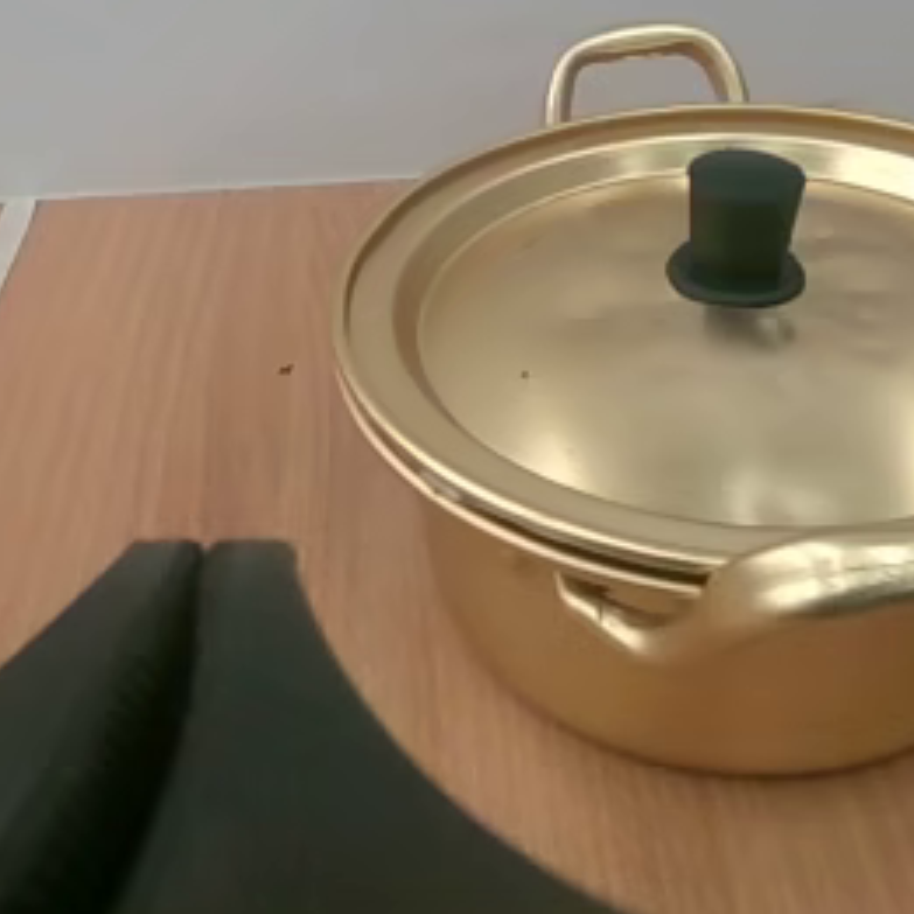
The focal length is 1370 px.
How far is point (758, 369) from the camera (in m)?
0.253
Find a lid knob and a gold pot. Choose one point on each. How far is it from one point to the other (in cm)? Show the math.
Lid knob: pixel (737, 264), depth ≈ 26.7 cm
Gold pot: pixel (768, 404), depth ≈ 24.6 cm
Gap in the image plane ≈ 2.5 cm
Depth gap = 26.7 - 24.6 = 2.1 cm
Straight-line distance = √(gap in the image plane² + depth gap²) = √(2.5² + 2.1²) = 3.3 cm
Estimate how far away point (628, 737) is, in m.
0.262
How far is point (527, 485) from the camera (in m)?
0.237
